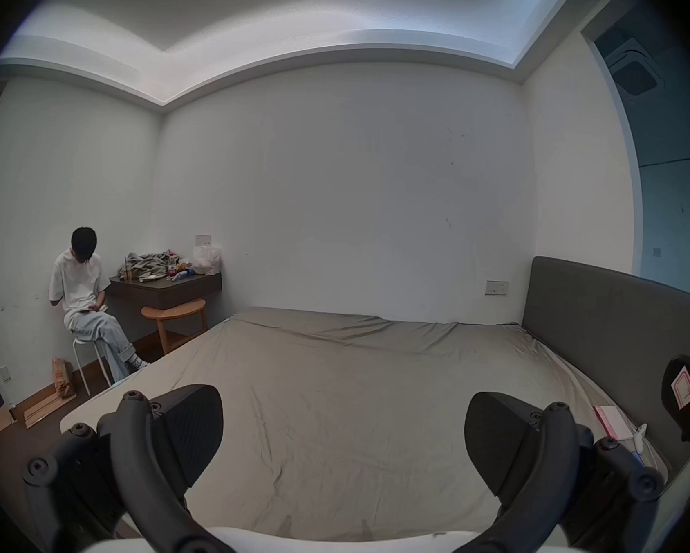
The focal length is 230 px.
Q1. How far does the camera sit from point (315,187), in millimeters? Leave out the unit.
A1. 1431

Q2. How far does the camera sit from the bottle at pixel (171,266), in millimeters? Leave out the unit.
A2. 1403

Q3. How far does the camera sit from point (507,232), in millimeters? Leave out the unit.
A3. 1275

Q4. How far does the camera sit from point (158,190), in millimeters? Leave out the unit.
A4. 1657

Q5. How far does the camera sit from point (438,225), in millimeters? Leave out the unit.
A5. 1348

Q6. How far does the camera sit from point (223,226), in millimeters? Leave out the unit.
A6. 1583

